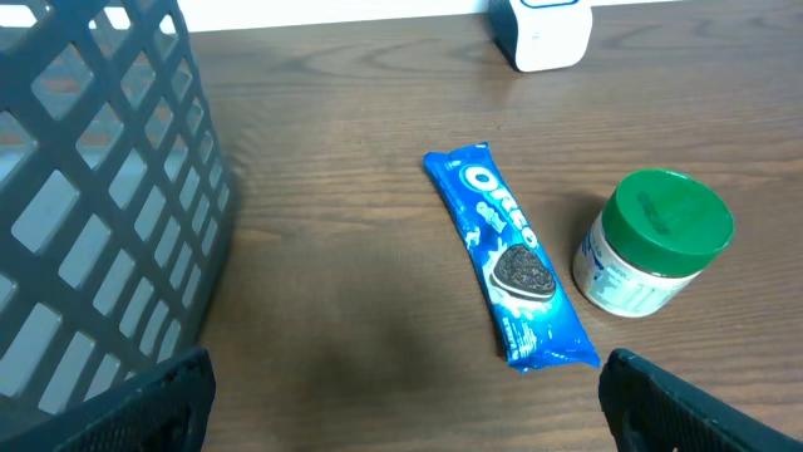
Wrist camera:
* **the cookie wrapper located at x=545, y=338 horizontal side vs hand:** Right.
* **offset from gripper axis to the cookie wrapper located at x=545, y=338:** Right 9 cm and down 10 cm.
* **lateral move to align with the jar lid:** Right 15 cm.
